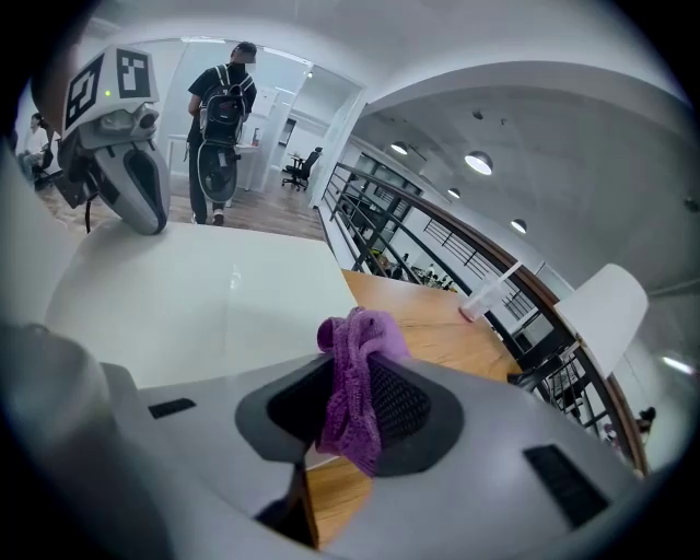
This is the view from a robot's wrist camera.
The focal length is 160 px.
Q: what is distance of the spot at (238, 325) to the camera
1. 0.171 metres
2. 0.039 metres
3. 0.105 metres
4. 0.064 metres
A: 3.
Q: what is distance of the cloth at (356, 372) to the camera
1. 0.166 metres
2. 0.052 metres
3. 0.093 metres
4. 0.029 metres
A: 3.
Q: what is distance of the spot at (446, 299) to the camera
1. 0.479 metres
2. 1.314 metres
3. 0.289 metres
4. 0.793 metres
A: 1.
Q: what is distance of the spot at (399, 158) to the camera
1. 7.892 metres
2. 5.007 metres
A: 2.
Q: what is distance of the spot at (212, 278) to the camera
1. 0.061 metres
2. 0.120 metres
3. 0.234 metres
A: 2.
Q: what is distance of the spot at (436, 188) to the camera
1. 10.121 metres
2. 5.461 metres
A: 2.
